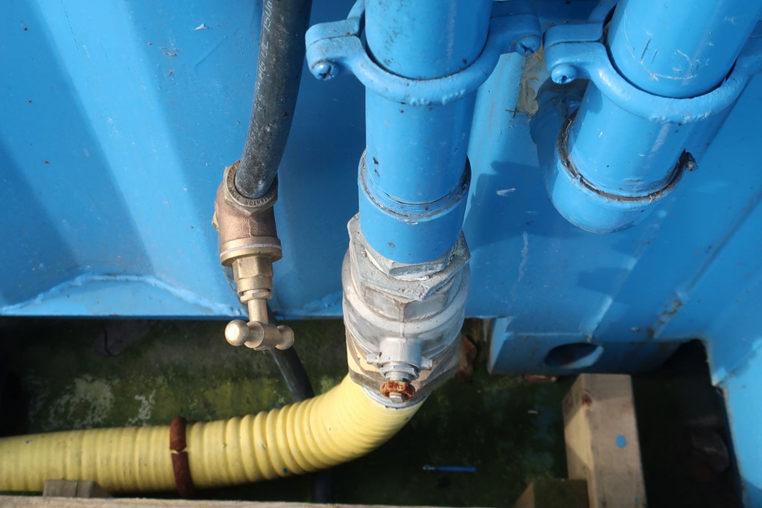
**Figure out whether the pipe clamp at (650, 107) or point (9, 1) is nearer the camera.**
The pipe clamp at (650, 107), I think.

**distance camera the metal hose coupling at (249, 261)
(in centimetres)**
80.2 centimeters from the camera.

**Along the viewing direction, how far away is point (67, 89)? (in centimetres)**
Looks like 81.1 centimeters.

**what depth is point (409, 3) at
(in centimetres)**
Somewhere near 50.9 centimeters.

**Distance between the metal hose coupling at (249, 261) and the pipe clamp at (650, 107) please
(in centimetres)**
36.6 centimeters or so.

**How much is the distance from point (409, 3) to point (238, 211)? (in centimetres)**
Around 32.0 centimeters.

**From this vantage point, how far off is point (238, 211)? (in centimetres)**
Maybe 78.5 centimeters.

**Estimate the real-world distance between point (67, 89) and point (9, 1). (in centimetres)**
I'd say 10.4 centimeters.

